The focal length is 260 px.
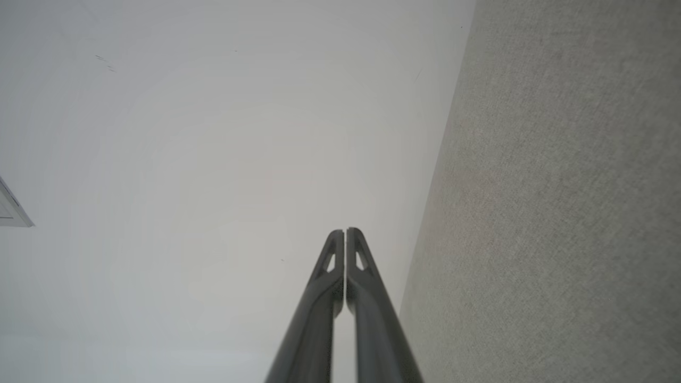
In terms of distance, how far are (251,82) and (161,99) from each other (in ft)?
0.393

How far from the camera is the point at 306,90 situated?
0.347 metres

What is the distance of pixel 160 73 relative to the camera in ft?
1.095

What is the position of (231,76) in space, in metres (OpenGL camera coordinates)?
(-0.143, 0.151, -0.345)

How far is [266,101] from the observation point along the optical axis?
1.118 feet

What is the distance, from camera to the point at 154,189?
0.376 m

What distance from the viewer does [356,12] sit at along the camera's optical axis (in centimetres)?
33.2

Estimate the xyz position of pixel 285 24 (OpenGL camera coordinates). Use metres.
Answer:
(-0.068, 0.209, -0.328)

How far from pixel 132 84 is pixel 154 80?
3.3cm

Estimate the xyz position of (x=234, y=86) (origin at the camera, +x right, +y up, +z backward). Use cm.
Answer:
(-13.8, 13.7, -34.5)

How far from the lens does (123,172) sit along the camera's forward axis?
0.364m

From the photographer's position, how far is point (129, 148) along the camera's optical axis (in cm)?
35.6

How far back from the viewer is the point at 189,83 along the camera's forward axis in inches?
13.42

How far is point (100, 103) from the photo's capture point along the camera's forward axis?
34.8 centimetres
